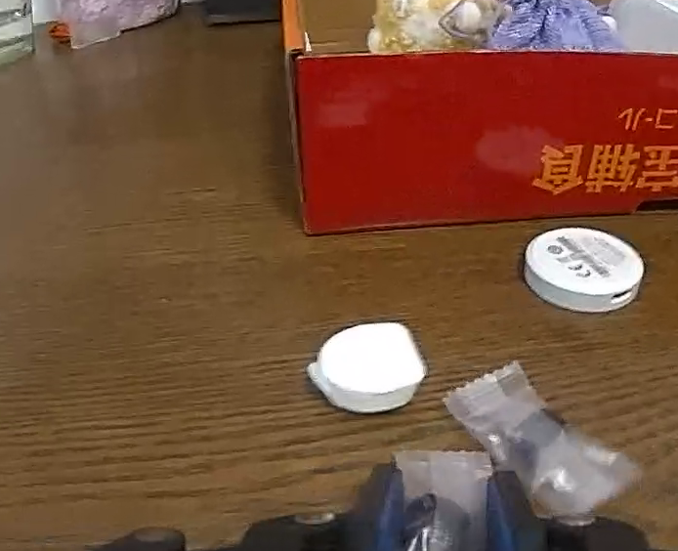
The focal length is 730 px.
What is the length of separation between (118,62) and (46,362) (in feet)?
1.06

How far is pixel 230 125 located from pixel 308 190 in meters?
0.13

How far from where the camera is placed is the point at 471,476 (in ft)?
0.46

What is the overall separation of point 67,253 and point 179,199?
0.181 feet

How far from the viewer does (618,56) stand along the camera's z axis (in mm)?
238

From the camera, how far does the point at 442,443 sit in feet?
0.62

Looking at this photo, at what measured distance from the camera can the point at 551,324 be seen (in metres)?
0.23

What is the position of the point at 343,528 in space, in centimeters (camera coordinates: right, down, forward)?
(0.0, 3.8, 10.7)

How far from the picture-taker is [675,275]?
246mm

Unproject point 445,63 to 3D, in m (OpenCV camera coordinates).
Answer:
(0.035, -0.071, 0.237)

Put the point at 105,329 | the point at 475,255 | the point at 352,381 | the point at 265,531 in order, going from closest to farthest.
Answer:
1. the point at 265,531
2. the point at 352,381
3. the point at 105,329
4. the point at 475,255

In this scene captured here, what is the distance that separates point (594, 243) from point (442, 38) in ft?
0.40

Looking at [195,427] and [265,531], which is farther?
[195,427]

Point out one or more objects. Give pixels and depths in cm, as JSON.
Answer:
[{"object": "red box", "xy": [608, 143], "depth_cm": 26.0}, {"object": "bench", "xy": [61, 262], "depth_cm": 27.2}]

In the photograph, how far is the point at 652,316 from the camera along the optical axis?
0.23 metres

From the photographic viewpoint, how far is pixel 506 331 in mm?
225

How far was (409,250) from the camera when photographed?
10.50 inches

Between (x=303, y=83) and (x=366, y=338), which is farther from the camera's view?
(x=303, y=83)
